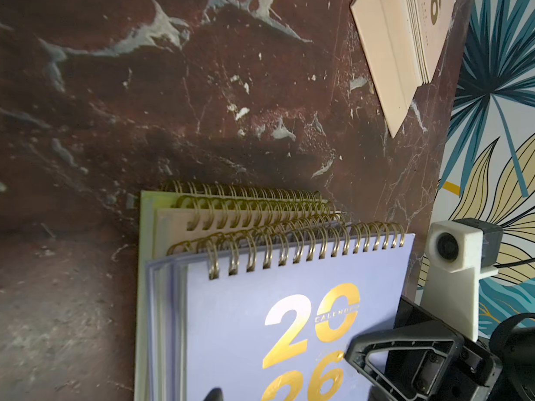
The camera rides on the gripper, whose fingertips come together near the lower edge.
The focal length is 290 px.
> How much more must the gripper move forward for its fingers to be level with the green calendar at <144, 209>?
2.7 in
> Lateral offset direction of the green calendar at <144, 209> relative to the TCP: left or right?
left
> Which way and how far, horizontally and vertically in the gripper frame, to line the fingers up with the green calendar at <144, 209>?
left by 2.8 in, up by 1.4 in
